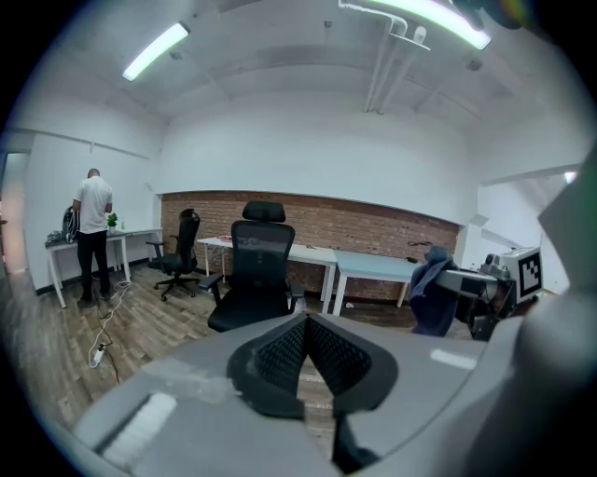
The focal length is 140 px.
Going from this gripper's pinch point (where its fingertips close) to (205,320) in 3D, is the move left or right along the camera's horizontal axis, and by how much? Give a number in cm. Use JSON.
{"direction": "left", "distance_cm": 100.3}

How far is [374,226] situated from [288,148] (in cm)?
151.3

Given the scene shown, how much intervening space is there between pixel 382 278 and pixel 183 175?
311.9 centimetres

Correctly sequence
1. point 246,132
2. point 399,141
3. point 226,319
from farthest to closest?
point 246,132
point 399,141
point 226,319

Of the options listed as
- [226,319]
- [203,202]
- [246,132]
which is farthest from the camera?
[203,202]

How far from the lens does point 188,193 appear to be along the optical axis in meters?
1.958

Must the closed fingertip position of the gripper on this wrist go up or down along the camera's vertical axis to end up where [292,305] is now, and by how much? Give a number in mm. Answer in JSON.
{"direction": "down", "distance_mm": 360}

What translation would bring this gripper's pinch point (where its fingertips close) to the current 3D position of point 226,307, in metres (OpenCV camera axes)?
(-0.517, 0.350, 0.697)

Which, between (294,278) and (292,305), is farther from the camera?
(294,278)

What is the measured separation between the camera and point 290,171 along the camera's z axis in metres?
1.629

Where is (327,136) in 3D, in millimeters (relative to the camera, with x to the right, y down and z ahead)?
(300, -1398, 1503)

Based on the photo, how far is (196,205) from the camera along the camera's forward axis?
6.464 ft

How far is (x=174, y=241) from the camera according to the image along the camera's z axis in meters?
2.113

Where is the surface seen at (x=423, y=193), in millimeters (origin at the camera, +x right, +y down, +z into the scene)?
(1586, -707, 1466)

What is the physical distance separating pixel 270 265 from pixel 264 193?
1189 mm

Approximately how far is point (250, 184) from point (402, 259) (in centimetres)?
226.9

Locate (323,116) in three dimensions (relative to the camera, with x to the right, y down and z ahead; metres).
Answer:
(0.250, -1.711, 1.456)

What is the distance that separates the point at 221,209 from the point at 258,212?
50.16 inches

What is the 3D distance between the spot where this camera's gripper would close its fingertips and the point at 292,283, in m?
0.834

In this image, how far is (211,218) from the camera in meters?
1.971

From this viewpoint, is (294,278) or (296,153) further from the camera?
(294,278)

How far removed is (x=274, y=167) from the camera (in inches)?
64.43

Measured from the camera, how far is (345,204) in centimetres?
174.3

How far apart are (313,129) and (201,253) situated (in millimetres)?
2561

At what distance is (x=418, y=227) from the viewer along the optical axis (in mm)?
1665

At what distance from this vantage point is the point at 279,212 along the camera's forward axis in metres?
1.091
